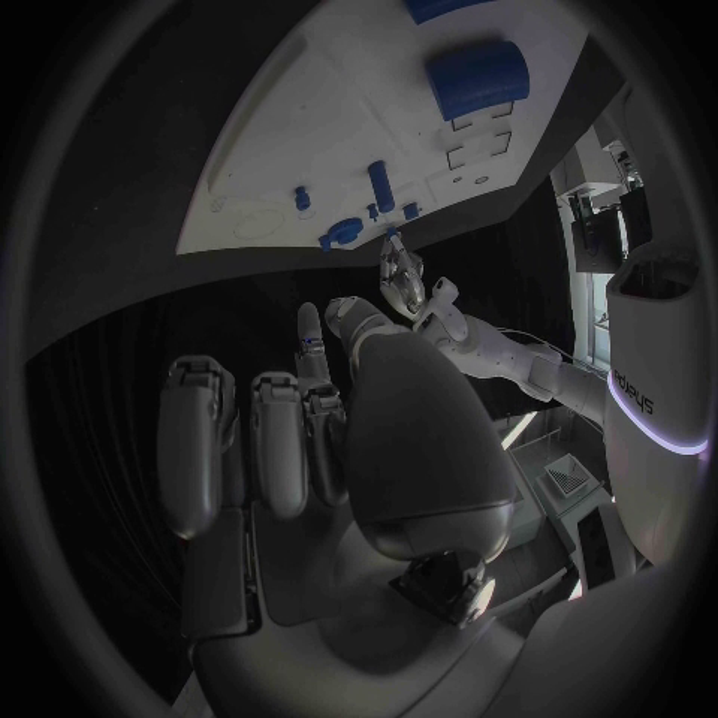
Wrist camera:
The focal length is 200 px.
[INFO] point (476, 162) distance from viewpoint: 6.9 inches
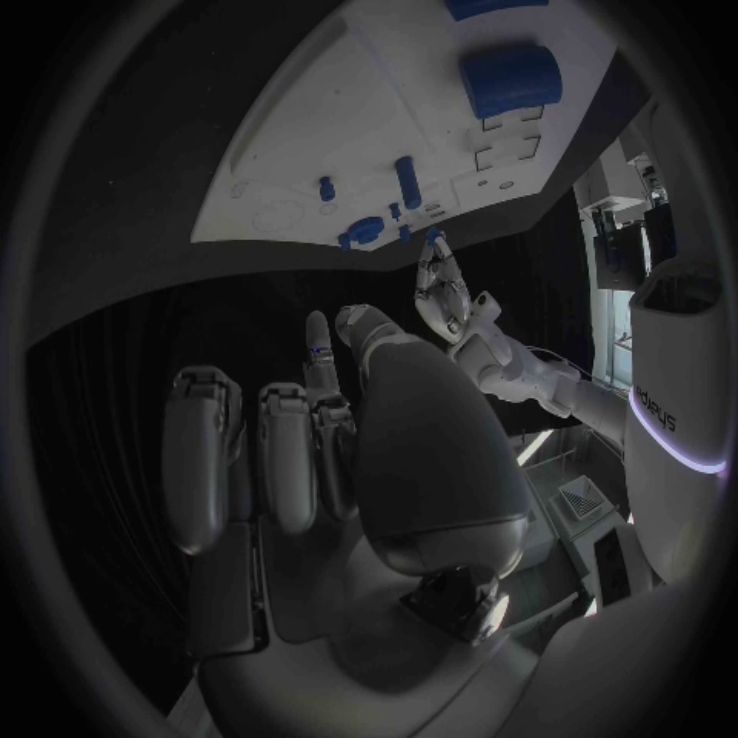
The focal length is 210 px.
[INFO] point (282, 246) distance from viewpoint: 11.3 inches
